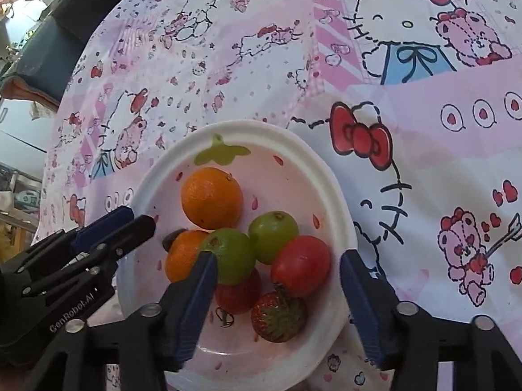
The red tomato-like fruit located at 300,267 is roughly 0.028 metres across.
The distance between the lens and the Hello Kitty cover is 0.138 metres.
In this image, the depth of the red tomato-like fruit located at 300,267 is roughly 0.133 metres.
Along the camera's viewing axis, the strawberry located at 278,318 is 0.132 metres out.
